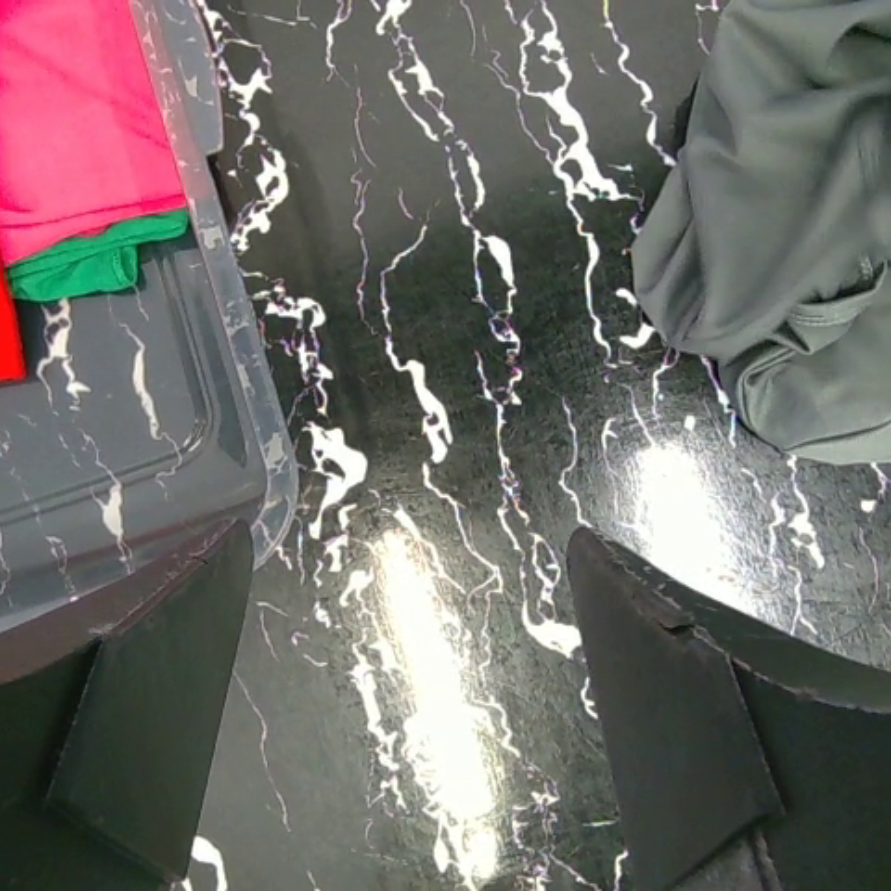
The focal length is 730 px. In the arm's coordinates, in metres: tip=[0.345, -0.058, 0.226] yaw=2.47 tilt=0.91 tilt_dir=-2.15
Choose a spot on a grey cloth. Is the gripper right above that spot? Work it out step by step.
Grey cloth: at (821, 249)
Spot straight below the gripper: (463, 506)
Error right in the picture ≈ 0.151 m
Error up in the picture ≈ 0.112 m
Picture right, in the arm's axes = (cos(yaw), sin(yaw)) = (cos(2.47), sin(2.47)) = (-0.783, 0.622)
Picture up, in the arm's axes = (-sin(yaw), cos(yaw)) = (-0.622, -0.783)
Move = error right · picture right + error up · picture up = 0.151 · (-0.783, 0.622) + 0.112 · (-0.622, -0.783) = (-0.188, 0.006) m
Goal = tip + move = (0.345, -0.058) + (-0.188, 0.006) = (0.157, -0.052) m
Length of the move = √((-0.188)² + 0.006²) = 0.188 m
Lined up (within 0.02 m)? 0.188 ≥ 0.02, so no
